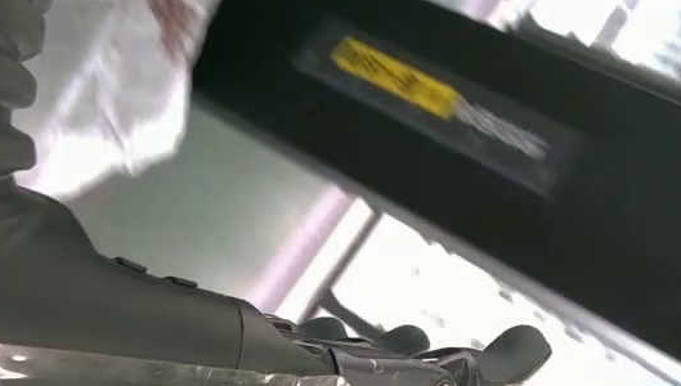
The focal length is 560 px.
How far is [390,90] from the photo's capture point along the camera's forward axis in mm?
374

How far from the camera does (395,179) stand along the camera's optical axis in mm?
347

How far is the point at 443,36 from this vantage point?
1.249 ft

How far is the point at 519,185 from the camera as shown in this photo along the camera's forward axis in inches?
12.71

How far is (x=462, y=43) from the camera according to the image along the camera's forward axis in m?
0.375

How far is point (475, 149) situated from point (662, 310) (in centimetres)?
14.1

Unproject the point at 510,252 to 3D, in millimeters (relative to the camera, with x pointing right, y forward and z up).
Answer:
(98, 309, -34)

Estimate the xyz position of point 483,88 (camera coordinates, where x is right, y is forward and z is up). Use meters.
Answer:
(0.094, 0.356, 0.069)

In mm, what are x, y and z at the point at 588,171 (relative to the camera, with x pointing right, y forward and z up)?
(148, 315, 13)

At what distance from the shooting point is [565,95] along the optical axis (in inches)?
13.33

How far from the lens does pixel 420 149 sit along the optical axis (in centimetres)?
35.1

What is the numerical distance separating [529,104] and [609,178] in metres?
0.069

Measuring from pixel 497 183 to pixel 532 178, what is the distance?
0.83 inches

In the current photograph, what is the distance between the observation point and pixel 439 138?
350mm

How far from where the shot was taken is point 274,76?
405 millimetres

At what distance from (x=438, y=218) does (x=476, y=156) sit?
4.7 cm
